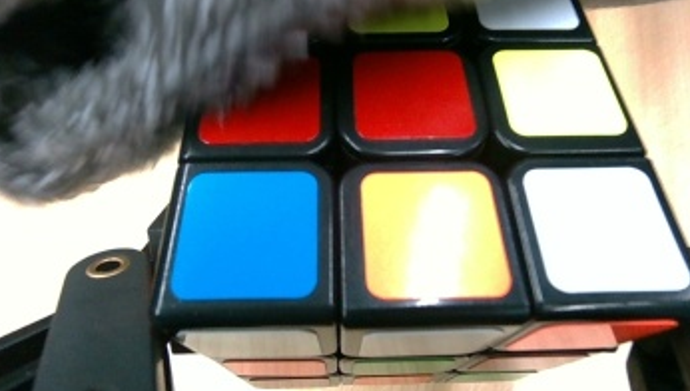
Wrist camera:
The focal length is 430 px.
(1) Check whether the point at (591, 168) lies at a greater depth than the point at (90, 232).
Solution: No
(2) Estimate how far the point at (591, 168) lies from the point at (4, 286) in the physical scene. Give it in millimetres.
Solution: 231
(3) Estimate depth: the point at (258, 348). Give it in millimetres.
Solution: 68
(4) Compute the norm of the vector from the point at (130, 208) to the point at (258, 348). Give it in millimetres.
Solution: 158
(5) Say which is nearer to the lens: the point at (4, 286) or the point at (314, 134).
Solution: point at (314, 134)
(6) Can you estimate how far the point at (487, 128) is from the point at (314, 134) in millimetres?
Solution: 28
